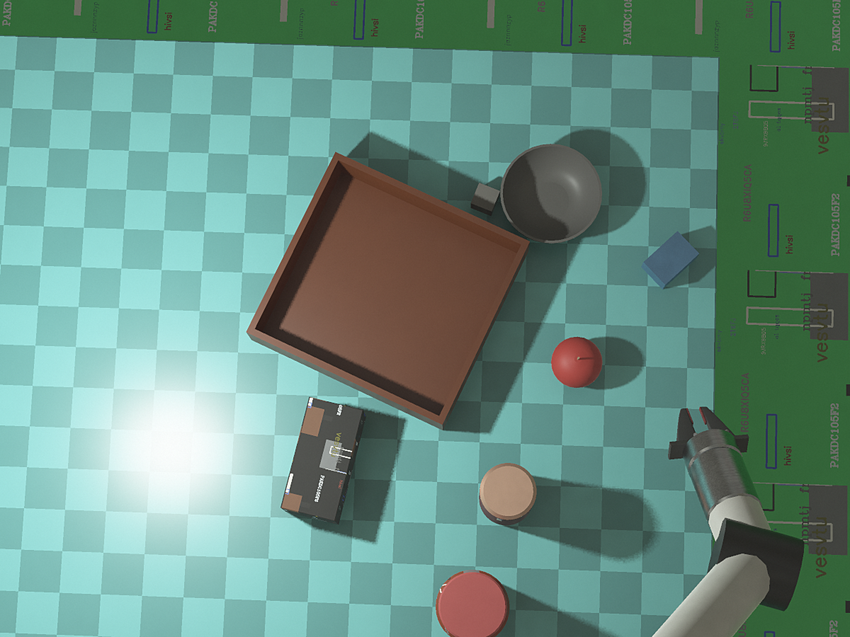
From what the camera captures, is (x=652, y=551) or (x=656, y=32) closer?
(x=652, y=551)

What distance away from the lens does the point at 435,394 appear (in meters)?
2.440

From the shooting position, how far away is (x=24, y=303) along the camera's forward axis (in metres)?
2.471

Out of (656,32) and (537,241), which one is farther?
(656,32)

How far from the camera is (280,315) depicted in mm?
2459

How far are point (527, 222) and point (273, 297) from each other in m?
0.328

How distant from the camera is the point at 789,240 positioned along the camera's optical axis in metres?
3.427

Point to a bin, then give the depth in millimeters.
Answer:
(388, 290), 2462 millimeters

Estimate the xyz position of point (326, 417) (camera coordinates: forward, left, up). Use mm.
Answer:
(2367, 118, -118)

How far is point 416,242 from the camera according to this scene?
2.471 meters

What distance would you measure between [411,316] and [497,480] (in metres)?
0.264

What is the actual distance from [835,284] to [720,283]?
198mm

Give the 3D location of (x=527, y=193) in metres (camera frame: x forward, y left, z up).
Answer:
(2.477, -0.128, 0.156)

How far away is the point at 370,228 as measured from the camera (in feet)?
8.119

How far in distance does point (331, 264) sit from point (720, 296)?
1133 mm

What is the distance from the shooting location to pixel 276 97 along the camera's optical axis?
2508 mm

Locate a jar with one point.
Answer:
(472, 605)

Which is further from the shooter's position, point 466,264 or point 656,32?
point 656,32

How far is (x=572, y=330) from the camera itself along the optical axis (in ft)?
8.046
